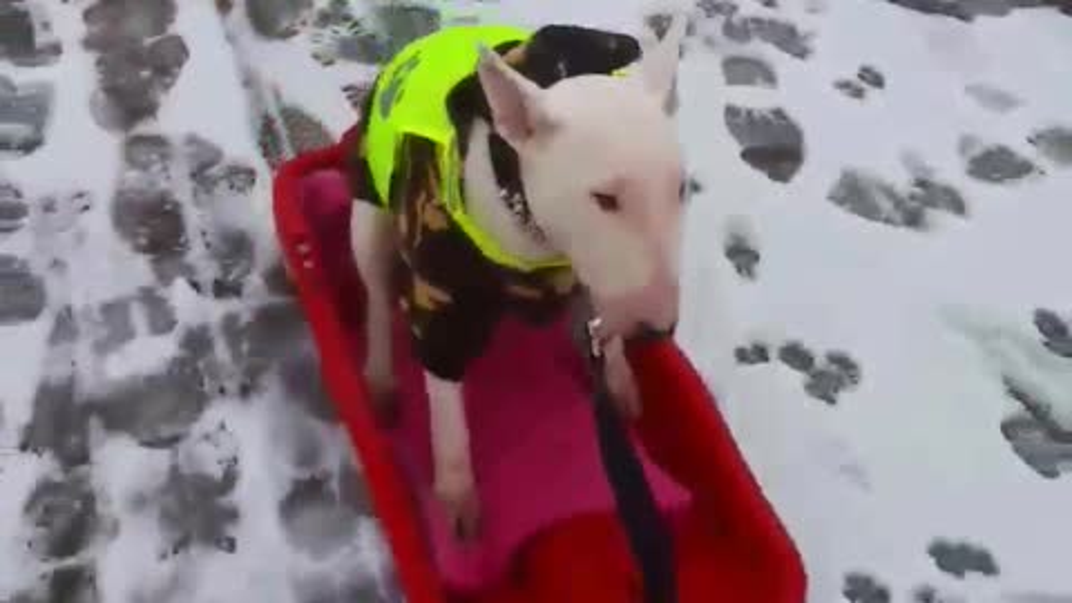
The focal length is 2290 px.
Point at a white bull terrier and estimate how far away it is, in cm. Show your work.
Pixel: (512, 204)
Opposite edges: (436, 490), (588, 30)
Size in the image = sqrt((588 - 436)^2 + (490 - 30)^2) = 484 px
True size: about 51.9 cm
Depth = focal length * true size / size in the image = 2290 * 51.9 / 484 = 245.6 cm
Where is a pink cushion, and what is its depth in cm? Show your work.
Pixel: (505, 436)
Opposite edges: (331, 173), (554, 521)
Size in the image = sqrt((554 - 331)^2 + (521 - 173)^2) = 413 px
True size: about 50.3 cm
Depth = focal length * true size / size in the image = 2290 * 50.3 / 413 = 278.9 cm
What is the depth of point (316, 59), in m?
3.458
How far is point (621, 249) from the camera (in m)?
2.324
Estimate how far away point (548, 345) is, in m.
2.880
